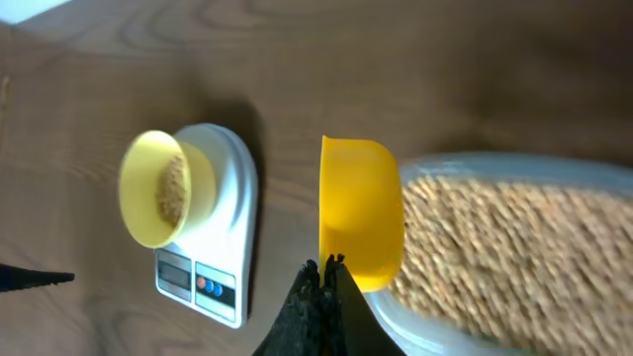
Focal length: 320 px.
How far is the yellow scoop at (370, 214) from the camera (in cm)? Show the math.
Actual span ≈ 3.2 cm
Edge pixels: (319, 214), (403, 214)
Apparent span = 403 - 319 = 84 px
Depth = focal length × actual span / apparent span = 320 × 3.2 / 84 = 12.2 cm
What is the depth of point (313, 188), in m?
0.326
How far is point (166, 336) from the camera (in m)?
0.433
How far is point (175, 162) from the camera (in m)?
0.370
